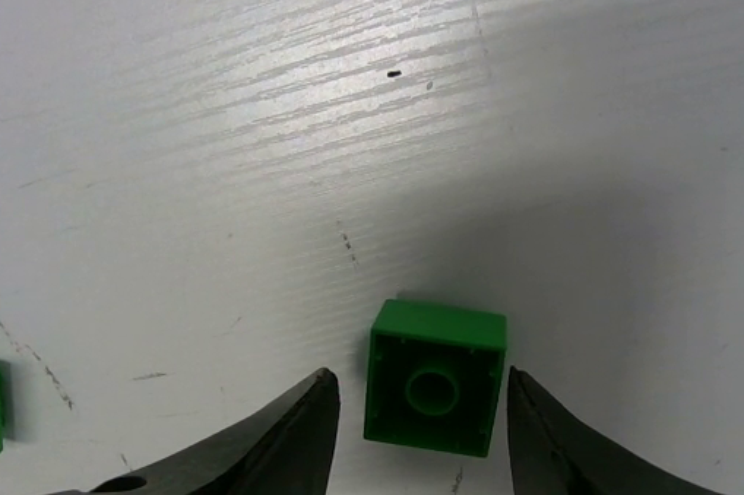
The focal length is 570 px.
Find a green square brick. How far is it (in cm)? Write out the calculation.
Location: (437, 355)
Opposite edges: (423, 447), (443, 305)
Size in pixels = sqrt((443 - 423)**2 + (447 - 305)**2) = 143 px
Actual size ~ 3.6 cm
Distance = focal length * actual size / size in pixels = 570 * 3.6 / 143 = 14.3 cm
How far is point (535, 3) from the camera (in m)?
0.124
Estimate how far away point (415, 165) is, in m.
0.140
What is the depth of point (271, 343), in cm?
16.4
